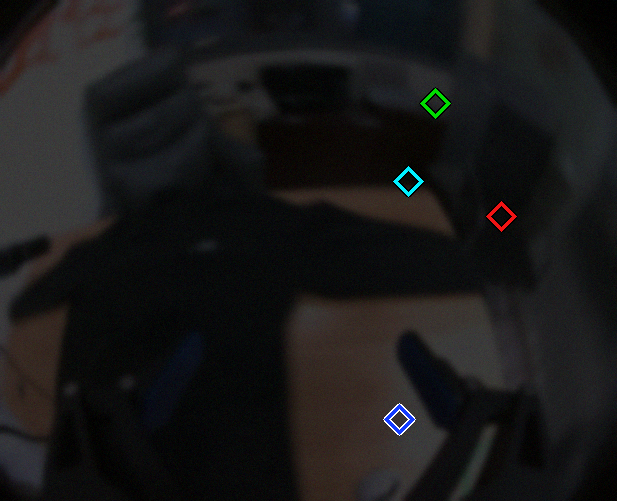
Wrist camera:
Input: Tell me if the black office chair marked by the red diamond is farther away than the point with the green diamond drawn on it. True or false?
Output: false
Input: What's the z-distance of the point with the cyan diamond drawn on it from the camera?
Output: 149.6 cm
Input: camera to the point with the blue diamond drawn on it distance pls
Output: 25.1 cm
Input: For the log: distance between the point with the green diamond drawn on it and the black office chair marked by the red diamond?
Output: 118.8 cm
